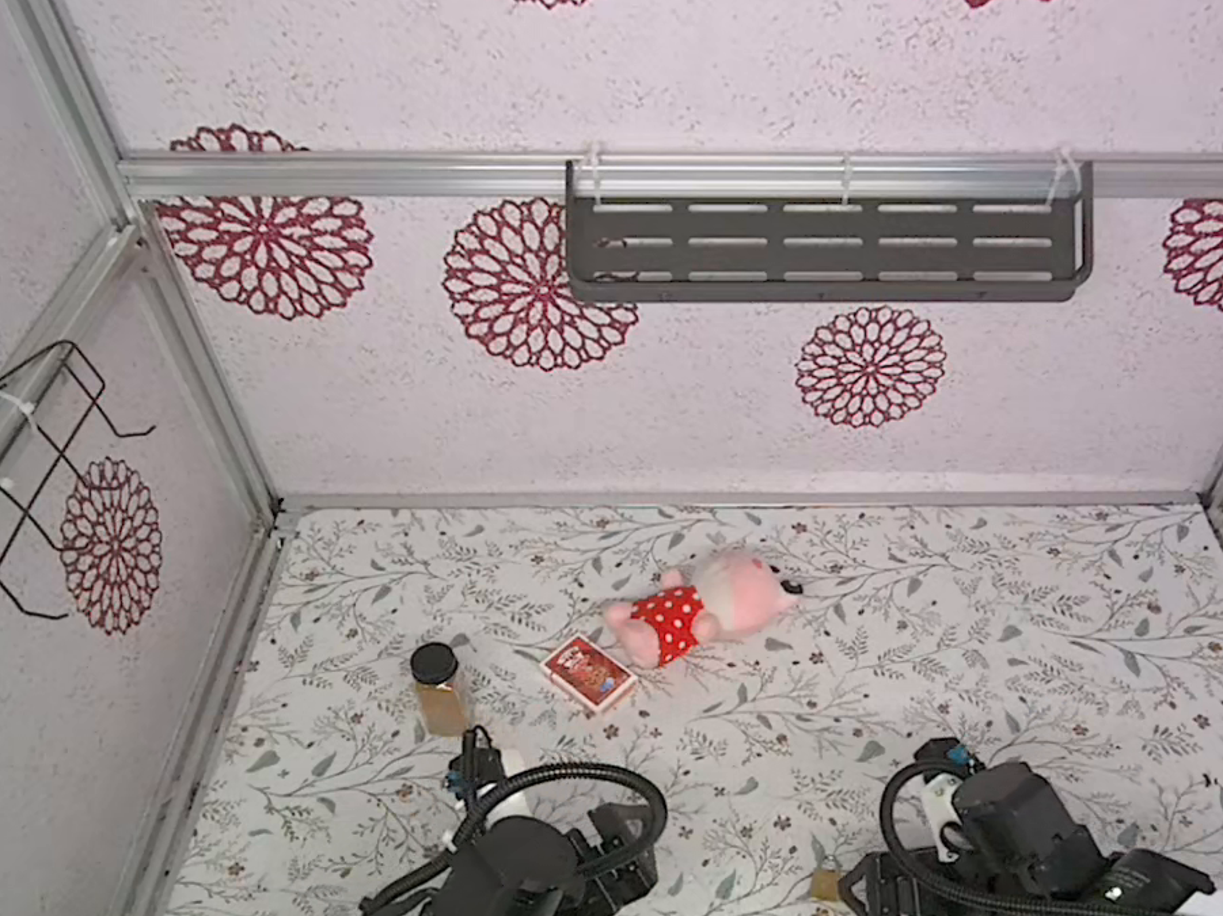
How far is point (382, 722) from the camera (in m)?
1.037
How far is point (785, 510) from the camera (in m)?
1.247
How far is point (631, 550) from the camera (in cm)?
118.5
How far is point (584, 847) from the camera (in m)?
0.685
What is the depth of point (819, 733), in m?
1.030
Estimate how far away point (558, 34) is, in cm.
86.4
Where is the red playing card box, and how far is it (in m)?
(587, 671), 1.055 m
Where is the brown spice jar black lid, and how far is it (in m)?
(444, 704), 0.980 m
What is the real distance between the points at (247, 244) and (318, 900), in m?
0.645
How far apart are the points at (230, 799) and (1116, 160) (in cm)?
104.0
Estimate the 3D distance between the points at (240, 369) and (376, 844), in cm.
56.1
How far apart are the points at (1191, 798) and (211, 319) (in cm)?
111.7
